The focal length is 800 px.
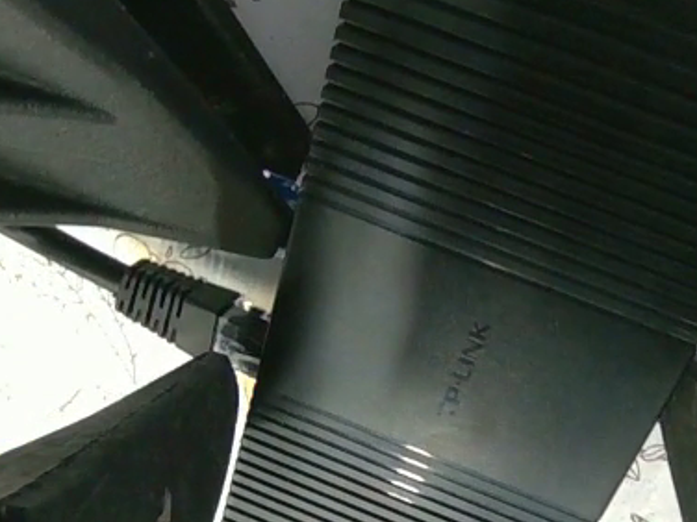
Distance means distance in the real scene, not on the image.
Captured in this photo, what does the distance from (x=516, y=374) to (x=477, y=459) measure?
0.75 inches

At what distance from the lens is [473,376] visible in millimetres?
129

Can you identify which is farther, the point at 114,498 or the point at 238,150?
the point at 238,150

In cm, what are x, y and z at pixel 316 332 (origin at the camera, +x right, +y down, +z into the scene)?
(-0.5, 1.2, 13.5)

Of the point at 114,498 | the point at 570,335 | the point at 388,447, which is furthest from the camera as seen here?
the point at 388,447

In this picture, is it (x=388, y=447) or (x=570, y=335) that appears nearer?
(x=570, y=335)

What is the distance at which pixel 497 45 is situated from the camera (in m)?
0.105

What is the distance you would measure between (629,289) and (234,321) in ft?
0.249

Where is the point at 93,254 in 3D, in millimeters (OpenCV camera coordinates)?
(-49, -1, 165)

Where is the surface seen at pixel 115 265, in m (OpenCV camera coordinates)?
(-0.045, 0.001, 0.165)

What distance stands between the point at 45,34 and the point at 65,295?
0.094 m

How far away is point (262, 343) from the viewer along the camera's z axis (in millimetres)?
155

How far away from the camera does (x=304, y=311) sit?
13.4 centimetres

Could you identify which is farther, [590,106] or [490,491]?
[490,491]

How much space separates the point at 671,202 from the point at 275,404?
7.7cm

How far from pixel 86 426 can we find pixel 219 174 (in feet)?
0.132

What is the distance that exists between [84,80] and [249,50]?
0.100 ft

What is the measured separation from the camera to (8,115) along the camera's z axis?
119mm

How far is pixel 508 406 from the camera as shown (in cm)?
12.9

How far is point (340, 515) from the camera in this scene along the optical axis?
150mm

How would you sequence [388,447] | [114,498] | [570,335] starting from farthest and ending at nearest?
[388,447]
[570,335]
[114,498]

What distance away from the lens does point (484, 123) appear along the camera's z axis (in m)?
0.110

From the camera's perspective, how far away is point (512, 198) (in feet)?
0.374
